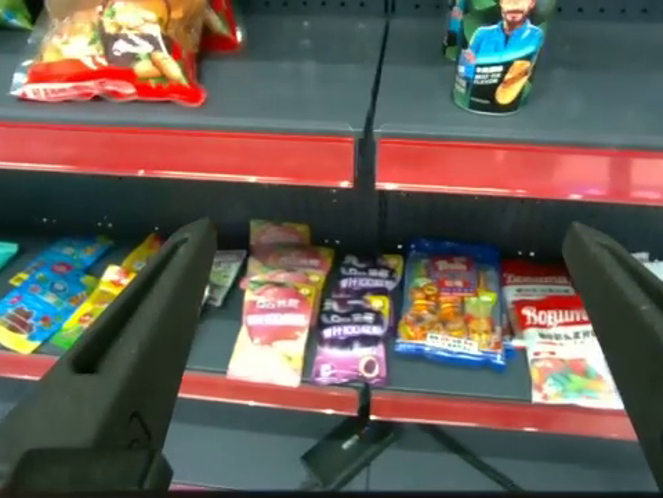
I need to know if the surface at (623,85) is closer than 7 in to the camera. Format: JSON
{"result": false}
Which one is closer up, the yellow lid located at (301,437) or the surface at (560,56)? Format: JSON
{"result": null}
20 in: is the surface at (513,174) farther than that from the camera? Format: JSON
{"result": false}
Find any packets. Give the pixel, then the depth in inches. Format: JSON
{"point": [346, 318], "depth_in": 28.0}
